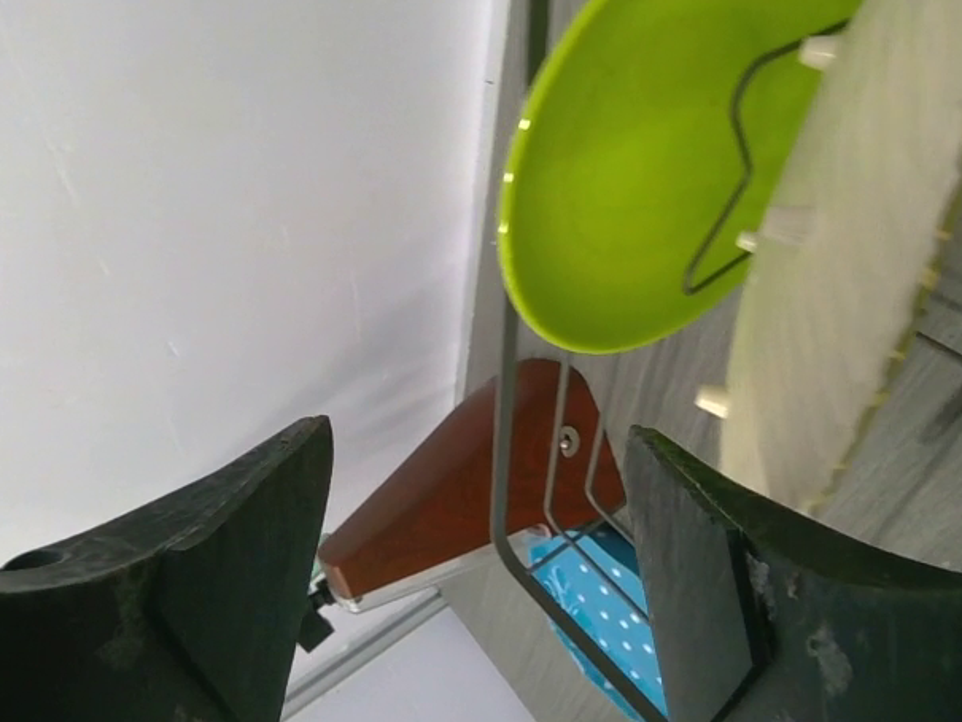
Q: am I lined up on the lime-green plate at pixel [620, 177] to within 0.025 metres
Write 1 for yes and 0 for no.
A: 0
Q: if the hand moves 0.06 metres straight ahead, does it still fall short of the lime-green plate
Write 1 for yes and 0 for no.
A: 1
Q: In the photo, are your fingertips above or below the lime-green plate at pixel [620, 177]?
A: below
